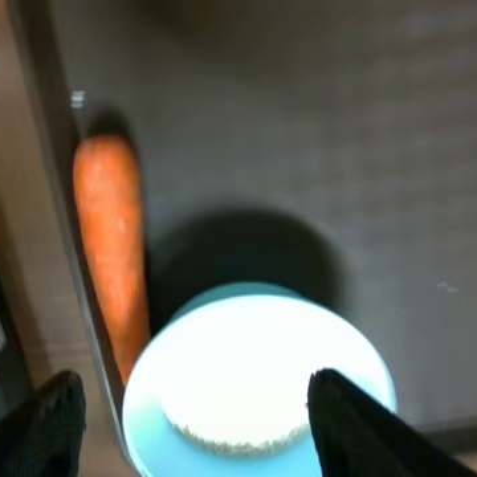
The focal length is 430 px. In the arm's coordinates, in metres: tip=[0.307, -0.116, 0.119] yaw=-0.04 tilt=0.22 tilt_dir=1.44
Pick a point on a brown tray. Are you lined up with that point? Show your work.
Brown tray: at (376, 134)
Spot straight below the gripper: (189, 244)
Error right in the image ≈ 0.091 m
Error up in the image ≈ 0.057 m
Image right, in the arm's axes = (cos(yaw), sin(yaw)) = (cos(-0.04), sin(-0.04)) = (0.999, -0.040)
Image up, in the arm's axes = (-sin(yaw), cos(yaw)) = (0.040, 0.999)
Move = error right * image right + error up * image up = 0.091 * (0.999, -0.040) + 0.057 * (0.040, 0.999) = (0.093, 0.053) m
New position = tip + move = (0.307, -0.116) + (0.093, 0.053) = (0.400, -0.063) m
Length of the move = sqrt(0.093^2 + 0.053^2) = 0.107 m
Lined up (within 0.02 m)? 0.107 >= 0.02, so no
